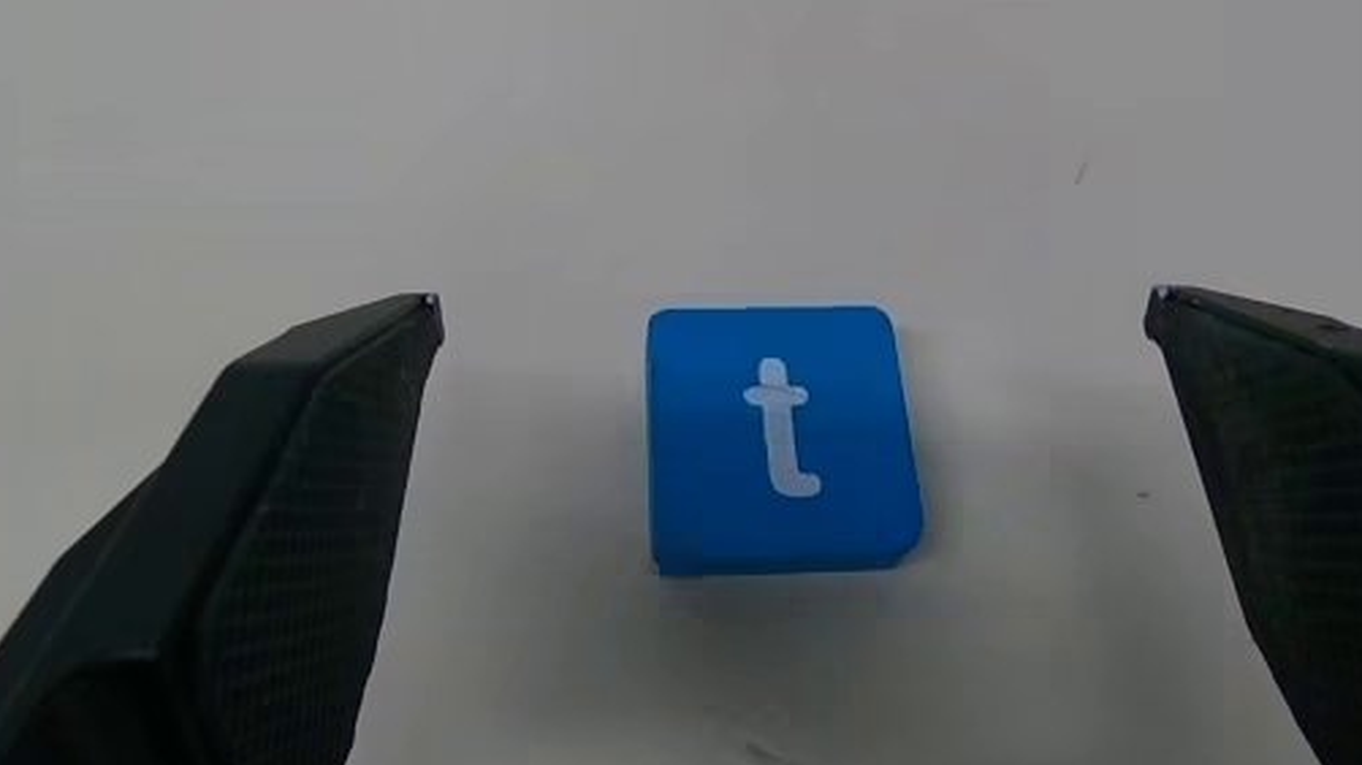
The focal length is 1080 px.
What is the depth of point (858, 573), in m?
0.131
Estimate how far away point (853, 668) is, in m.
0.124
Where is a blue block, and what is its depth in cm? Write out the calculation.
Position in the image: (777, 405)
Edge pixels: (782, 311), (786, 571)
Span in the image = √((786 - 782)² + (571 - 311)²) = 260 px
Physical span ≈ 3.3 cm
Distance = focal length × physical span / span in the image = 1080 × 3.3 / 260 = 13.7 cm
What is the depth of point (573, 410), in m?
0.138
